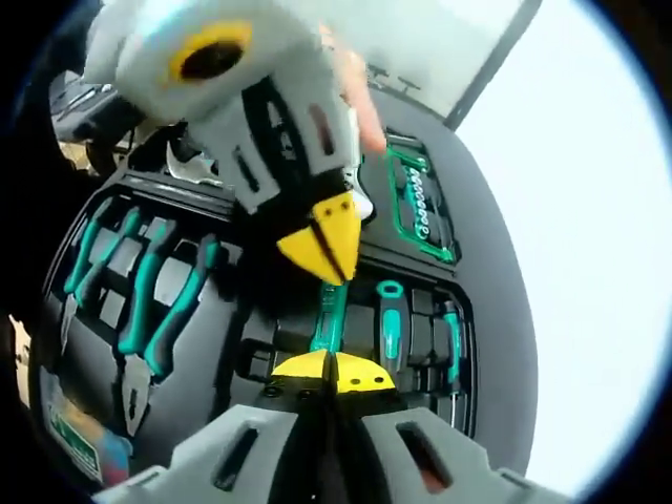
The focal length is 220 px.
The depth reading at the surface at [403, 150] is 30.5 cm.
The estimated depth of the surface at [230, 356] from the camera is 10.8 cm.
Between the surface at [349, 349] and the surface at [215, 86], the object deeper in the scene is the surface at [349, 349].
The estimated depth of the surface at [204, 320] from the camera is 11.0 cm.
